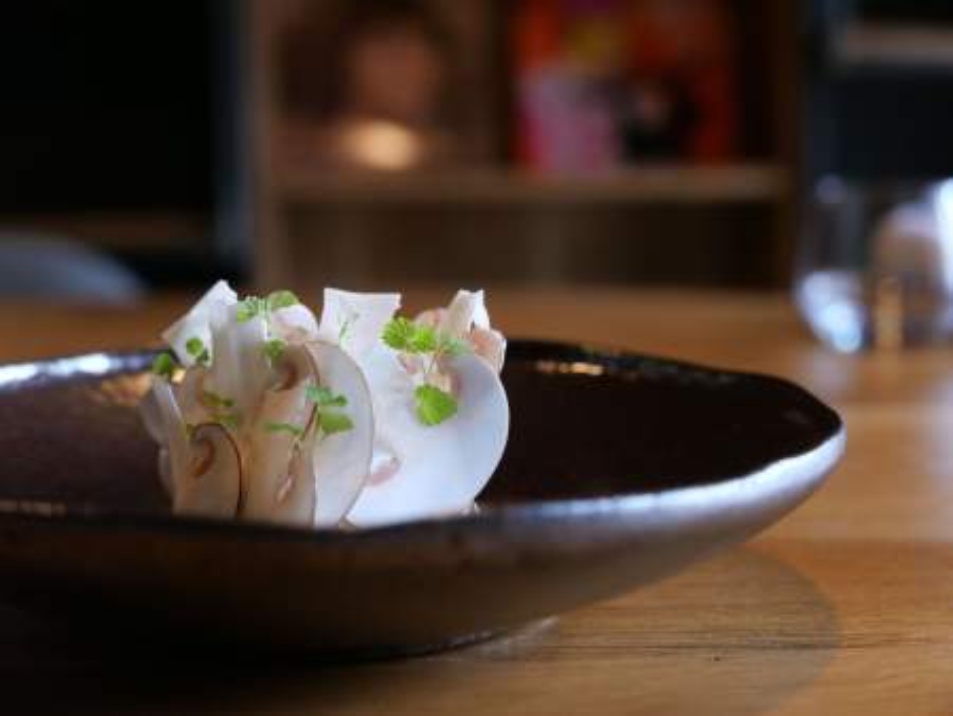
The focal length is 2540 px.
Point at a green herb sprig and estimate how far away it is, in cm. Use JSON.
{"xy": [433, 348], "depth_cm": 62.4}
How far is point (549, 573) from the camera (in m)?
0.542
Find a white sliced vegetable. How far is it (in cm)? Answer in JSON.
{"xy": [342, 445], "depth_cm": 60.0}
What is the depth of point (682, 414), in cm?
72.8
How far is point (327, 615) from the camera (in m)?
0.546
